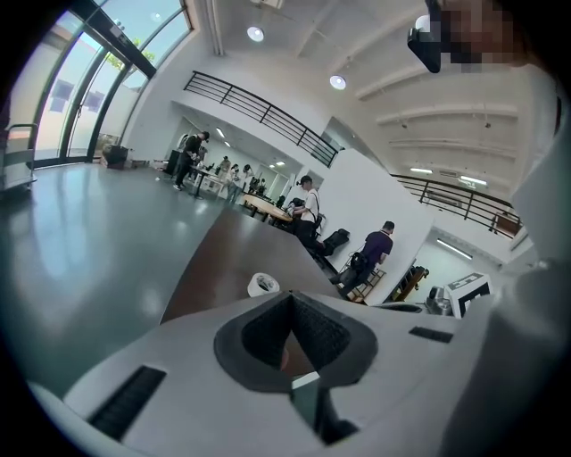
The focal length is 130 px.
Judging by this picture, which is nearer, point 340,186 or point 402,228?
point 402,228

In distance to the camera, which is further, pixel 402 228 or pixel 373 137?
pixel 373 137

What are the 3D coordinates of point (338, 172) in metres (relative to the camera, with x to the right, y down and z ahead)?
(1.888, -1.951, 4.535)

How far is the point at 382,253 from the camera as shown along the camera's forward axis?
1757 millimetres

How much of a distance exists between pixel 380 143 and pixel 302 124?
176.46 inches

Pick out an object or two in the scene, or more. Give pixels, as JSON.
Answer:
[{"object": "tape", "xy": [262, 284]}]

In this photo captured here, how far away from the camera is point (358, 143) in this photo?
5764 mm

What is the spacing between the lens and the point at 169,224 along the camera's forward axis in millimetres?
1835

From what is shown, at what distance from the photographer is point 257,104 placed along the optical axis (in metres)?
3.714

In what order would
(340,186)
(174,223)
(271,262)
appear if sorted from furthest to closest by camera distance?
(340,186) → (174,223) → (271,262)

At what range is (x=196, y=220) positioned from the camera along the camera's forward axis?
246.3 centimetres

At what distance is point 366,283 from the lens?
2067mm

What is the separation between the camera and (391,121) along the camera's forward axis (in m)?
4.416

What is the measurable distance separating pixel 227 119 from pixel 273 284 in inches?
206.51

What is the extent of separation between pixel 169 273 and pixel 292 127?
219.62 inches

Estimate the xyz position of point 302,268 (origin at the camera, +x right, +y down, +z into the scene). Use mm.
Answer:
(111, 291, 897)

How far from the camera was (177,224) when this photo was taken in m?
1.957

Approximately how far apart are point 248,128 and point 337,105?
13.089 feet
